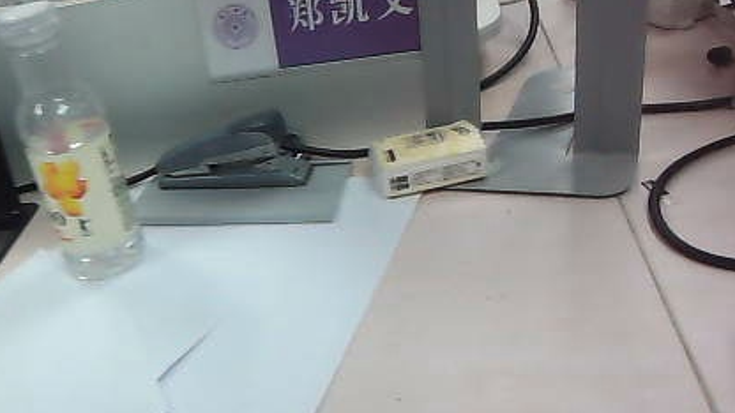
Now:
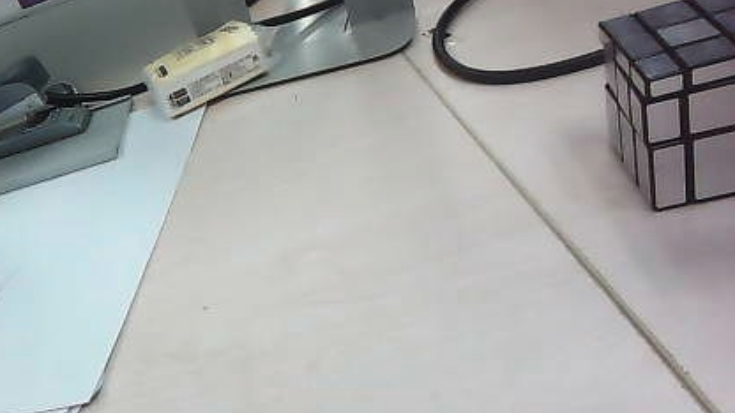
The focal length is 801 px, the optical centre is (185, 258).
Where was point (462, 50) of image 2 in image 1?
[675, 214]
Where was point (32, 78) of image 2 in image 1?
[273, 131]
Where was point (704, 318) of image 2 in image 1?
out of view
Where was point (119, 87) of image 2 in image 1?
[342, 148]
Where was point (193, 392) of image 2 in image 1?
out of view
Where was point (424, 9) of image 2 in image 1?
[649, 155]
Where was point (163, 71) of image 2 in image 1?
[391, 155]
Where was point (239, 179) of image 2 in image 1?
[443, 282]
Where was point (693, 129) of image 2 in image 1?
out of view
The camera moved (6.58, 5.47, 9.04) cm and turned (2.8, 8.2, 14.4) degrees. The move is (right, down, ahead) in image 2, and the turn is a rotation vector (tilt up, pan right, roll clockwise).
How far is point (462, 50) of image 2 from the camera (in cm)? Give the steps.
Match in image 1: (675, 214)
Lens distortion: small
Corrected for the turn = (675, 214) rotated by (-2.8, -8.2, -14.4) degrees = (509, 157)
Shift in y = 157 - 50 = 107 px
Pixels from centre = 157 - 258 = -101 px
Depth = (focal length * move down - pixels from centre * move ahead) / shift = (801 * 5.47 - (-101) * 9.04) / 107 = (4381.47 - (-913.04)) / 107 = 5294.51 / 107 = 49.5 cm
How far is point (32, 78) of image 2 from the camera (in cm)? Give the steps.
Match in image 1: (273, 131)
Lens distortion: small
Corrected for the turn = (273, 131) rotated by (-2.8, -8.2, -14.4) degrees = (130, 167)
Shift in x = 130 - 32 = 98 px
Pixels from centre = 130 - 185 = -55 px
Depth = (focal length * move right - pixels from centre * move ahead) / shift = (801 * 6.58 - (-55) * 9.04) / 98 = (5270.58 - (-497.2)) / 98 = 5767.78 / 98 = 58.9 cm
